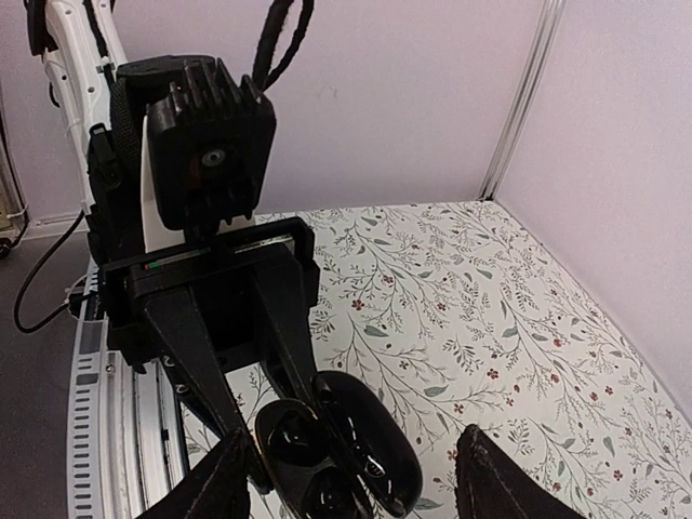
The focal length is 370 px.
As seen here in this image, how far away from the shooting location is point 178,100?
8.0cm

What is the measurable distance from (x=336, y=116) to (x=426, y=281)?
0.330 metres

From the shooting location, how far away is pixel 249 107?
0.089m

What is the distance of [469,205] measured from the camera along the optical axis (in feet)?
2.582

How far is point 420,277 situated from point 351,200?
269 millimetres

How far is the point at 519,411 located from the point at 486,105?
2.024ft

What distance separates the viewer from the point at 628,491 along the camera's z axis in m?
0.312

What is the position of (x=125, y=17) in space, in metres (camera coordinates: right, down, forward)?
(-0.317, -0.344, 0.385)

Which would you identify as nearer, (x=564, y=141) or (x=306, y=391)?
(x=306, y=391)

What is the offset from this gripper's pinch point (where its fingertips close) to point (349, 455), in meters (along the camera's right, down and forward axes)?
(-0.001, 0.005, 0.004)

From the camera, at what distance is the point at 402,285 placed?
0.548 metres

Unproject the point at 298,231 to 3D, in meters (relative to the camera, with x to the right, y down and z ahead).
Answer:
(-0.023, -0.012, 0.172)

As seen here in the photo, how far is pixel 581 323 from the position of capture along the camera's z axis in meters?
0.545

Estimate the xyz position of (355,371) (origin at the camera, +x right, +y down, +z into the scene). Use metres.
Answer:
(0.010, 0.134, 0.421)

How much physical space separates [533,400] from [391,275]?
0.279 meters

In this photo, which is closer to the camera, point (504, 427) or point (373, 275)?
point (504, 427)

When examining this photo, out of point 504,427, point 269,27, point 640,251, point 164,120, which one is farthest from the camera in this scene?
point 640,251

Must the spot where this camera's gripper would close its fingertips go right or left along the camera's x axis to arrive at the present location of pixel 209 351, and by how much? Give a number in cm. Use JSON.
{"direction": "left", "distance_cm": 4.8}

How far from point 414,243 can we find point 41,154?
66.6 centimetres

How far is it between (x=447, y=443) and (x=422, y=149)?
1.897 feet

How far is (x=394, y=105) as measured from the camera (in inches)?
25.68

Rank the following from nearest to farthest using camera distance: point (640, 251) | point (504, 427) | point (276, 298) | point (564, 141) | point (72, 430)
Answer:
1. point (276, 298)
2. point (72, 430)
3. point (504, 427)
4. point (640, 251)
5. point (564, 141)

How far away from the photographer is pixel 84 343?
1.204ft

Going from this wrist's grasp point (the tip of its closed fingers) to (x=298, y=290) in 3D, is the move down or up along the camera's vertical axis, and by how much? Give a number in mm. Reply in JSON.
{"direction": "up", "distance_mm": 40}

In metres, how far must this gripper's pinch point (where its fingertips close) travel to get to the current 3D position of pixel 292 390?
0.043

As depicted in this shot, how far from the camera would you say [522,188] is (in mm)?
779
